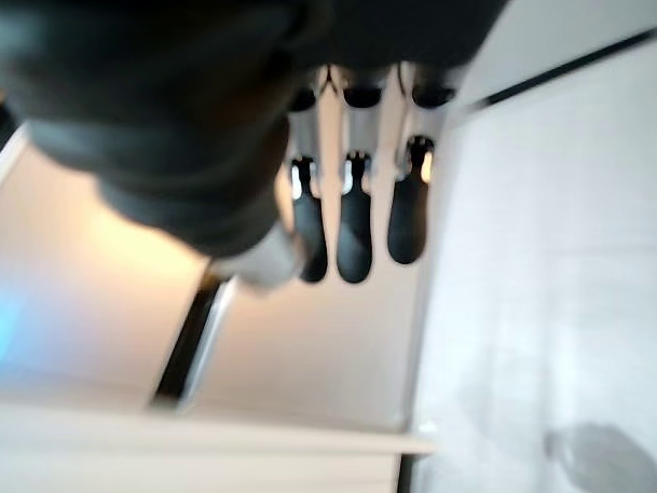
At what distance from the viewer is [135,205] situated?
8.4cm

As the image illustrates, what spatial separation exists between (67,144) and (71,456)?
18.6cm

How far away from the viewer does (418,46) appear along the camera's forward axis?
2.71 inches

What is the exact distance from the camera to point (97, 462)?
0.567 ft

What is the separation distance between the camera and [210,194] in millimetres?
78

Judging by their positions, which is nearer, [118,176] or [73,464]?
[118,176]

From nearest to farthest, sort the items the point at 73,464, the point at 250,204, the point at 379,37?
the point at 379,37 < the point at 250,204 < the point at 73,464

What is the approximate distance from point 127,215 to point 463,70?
95mm

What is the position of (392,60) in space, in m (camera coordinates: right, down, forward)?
(0.013, -0.038, 0.072)

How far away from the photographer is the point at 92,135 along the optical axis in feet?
0.193

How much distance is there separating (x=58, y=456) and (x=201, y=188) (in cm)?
18.4

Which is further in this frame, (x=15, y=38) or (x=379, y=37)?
(x=379, y=37)

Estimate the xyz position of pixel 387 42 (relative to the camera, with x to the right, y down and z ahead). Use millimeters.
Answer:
(11, -38, 67)

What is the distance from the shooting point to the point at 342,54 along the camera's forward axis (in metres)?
0.067

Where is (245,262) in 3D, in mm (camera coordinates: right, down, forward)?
(-33, 6, 132)

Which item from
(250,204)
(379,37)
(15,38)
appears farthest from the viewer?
(250,204)

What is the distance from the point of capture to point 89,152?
62 mm

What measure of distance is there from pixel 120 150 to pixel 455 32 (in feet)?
0.219

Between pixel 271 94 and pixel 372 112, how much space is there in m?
0.064

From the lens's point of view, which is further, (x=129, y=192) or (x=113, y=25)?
(x=129, y=192)

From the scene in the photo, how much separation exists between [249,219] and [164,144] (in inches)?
1.80

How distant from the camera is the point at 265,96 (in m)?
0.065

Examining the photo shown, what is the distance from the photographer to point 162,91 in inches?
2.12
